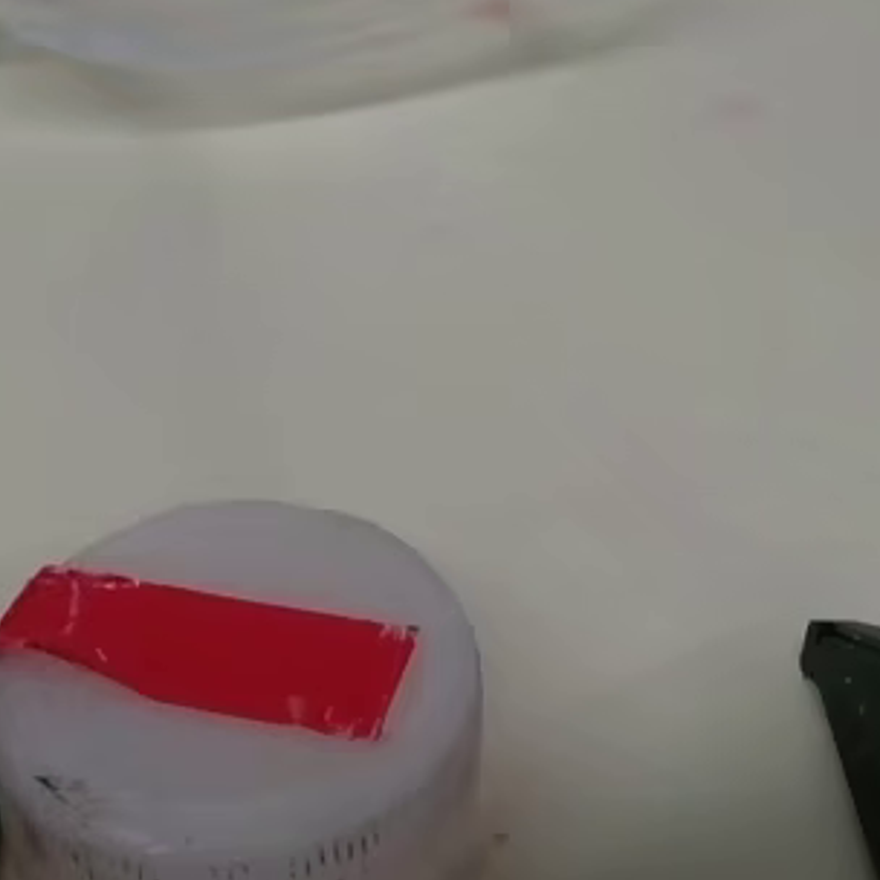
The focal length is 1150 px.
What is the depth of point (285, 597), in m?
0.087
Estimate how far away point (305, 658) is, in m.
0.082
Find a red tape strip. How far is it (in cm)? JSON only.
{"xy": [192, 649], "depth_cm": 8.2}
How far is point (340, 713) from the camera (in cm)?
7.9
